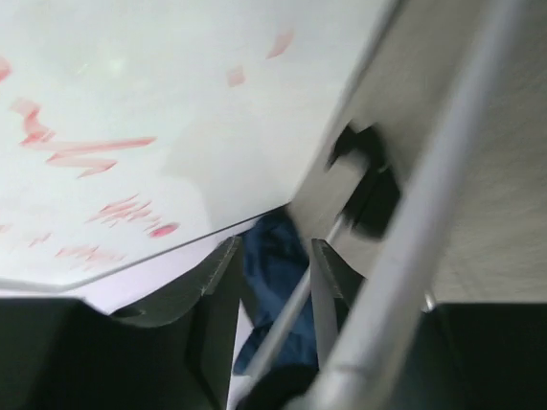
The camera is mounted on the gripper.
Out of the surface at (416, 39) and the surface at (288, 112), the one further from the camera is the surface at (288, 112).
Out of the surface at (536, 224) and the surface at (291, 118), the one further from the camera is the surface at (291, 118).
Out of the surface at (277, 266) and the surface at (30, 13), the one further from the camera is the surface at (277, 266).
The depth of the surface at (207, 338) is 81 millimetres.
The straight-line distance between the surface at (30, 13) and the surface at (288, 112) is 135 millimetres.
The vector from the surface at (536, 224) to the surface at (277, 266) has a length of 346 millimetres.
